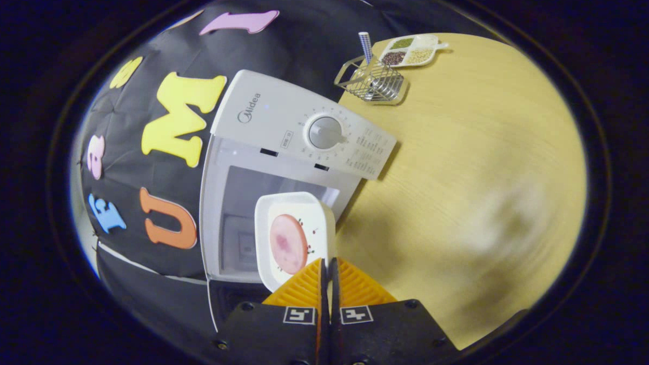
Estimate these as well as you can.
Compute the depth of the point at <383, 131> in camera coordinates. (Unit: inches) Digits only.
8.5
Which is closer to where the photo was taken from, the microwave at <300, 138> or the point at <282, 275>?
microwave at <300, 138>
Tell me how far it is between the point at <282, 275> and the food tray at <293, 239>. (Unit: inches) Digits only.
3.0
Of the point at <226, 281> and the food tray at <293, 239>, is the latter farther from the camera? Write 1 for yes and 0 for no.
0
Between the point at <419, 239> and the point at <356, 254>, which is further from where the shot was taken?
point at <356, 254>
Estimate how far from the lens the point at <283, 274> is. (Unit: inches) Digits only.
8.0
